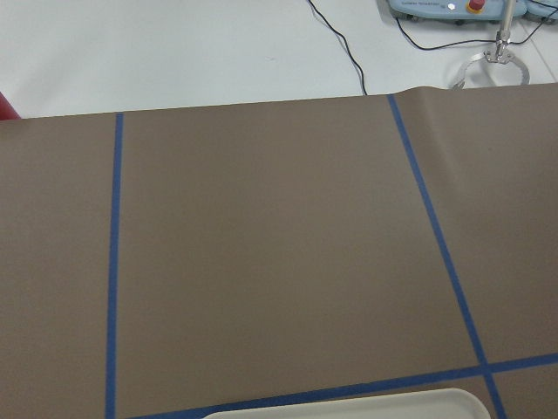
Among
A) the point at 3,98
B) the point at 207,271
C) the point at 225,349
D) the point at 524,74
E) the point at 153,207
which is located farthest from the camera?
the point at 524,74

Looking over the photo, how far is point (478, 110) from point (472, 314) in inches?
12.43

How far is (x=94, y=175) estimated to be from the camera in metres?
0.53

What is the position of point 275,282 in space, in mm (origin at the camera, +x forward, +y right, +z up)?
(477, -5, -83)

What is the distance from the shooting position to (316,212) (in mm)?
521

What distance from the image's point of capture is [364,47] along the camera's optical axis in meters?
0.81

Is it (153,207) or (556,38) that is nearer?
(153,207)

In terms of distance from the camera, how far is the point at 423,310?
0.47 meters

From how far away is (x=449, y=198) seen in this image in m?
0.54

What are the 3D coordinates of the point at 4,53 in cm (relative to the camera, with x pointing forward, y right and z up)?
(74.8, -51.0, 29.4)

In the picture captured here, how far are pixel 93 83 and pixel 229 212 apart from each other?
1.369ft

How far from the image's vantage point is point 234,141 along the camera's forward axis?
22.15 inches

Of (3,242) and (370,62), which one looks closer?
(3,242)

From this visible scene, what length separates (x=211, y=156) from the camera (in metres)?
0.55

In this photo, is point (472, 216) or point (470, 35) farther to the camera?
point (470, 35)

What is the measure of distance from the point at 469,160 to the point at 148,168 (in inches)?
17.37

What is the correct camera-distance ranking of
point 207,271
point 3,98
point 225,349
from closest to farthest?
point 225,349, point 207,271, point 3,98

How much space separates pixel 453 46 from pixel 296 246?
608mm

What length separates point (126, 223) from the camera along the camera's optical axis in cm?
50.0

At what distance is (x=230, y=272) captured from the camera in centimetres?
47.9

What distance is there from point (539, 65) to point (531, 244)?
19.63 inches

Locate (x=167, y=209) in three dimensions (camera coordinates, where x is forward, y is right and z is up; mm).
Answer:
(512, -141, 4)

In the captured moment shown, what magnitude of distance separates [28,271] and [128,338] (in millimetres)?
146
